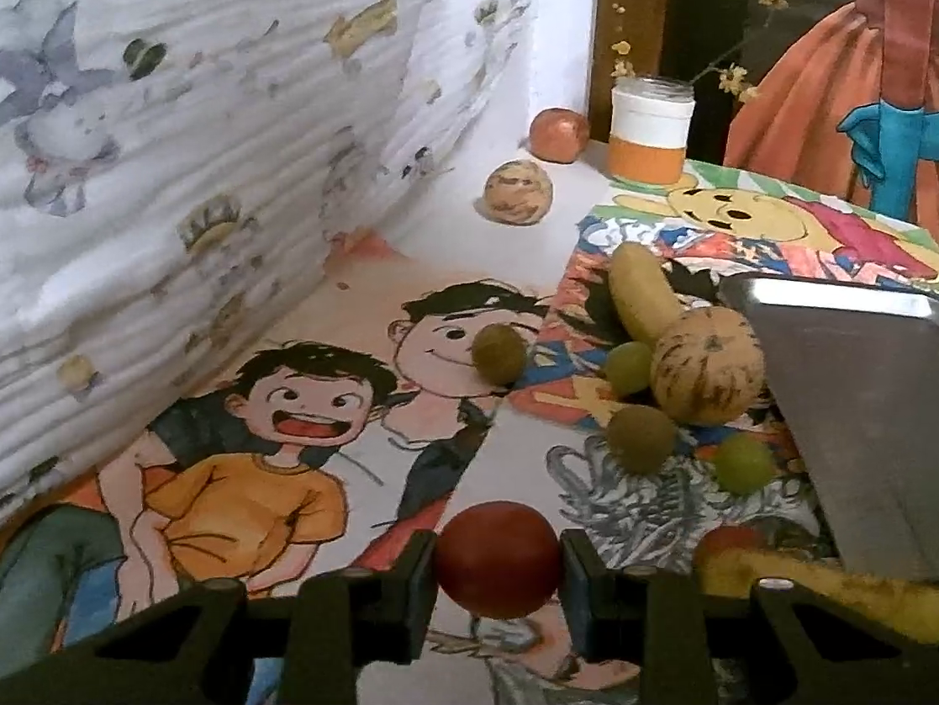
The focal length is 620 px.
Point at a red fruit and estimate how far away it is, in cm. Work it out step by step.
Position in the image: (498, 556)
Opposite edges: (498, 501), (498, 618)
Span in the image = 618 - 501 = 117 px
Real span ~ 2.8 cm
Distance = focal length * real span / span in the image = 620 * 2.8 / 117 = 14.8 cm
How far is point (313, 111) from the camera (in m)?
0.26
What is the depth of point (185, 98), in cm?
18.6
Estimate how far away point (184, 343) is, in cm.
22.3
